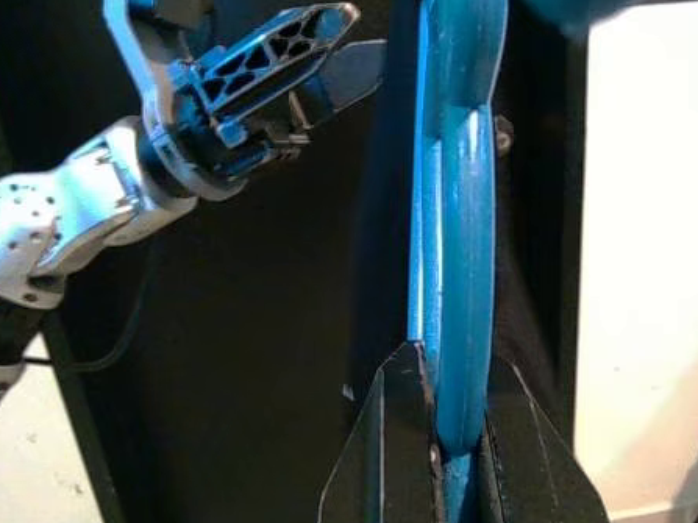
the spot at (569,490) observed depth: 6.9 centimeters
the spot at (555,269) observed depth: 101.5 centimeters
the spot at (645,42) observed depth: 90.0 centimeters
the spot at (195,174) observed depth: 31.4 centimeters
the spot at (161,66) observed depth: 30.8 centimeters
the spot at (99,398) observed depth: 99.2 centimeters
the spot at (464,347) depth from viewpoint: 7.1 centimeters
